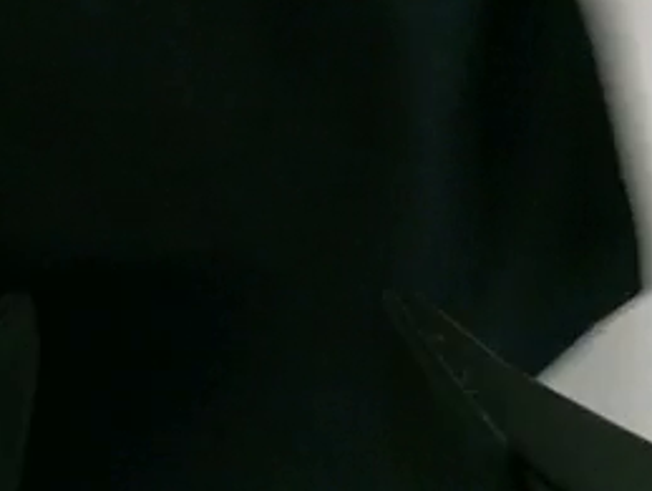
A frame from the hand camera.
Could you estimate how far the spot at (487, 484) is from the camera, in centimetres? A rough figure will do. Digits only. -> 8
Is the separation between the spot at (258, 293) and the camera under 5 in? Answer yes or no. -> no
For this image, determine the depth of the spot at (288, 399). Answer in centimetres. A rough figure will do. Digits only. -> 20
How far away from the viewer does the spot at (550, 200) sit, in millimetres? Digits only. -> 257
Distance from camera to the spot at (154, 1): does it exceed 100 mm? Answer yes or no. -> yes
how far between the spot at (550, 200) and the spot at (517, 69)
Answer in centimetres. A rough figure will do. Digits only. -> 3
